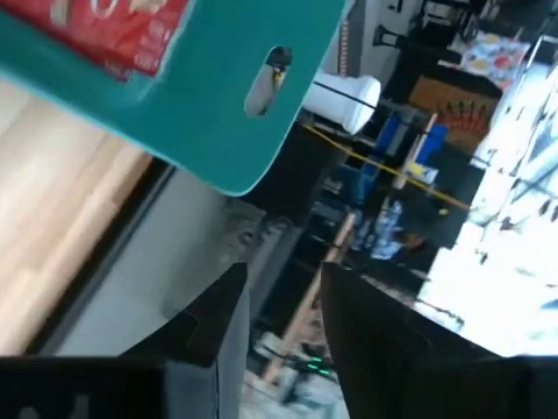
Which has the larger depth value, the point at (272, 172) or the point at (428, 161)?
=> The point at (428, 161)
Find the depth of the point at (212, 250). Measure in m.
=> 2.71 m
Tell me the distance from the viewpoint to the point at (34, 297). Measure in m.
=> 0.29 m
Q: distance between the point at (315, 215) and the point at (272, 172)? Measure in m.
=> 0.60 m
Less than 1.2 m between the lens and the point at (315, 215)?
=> No
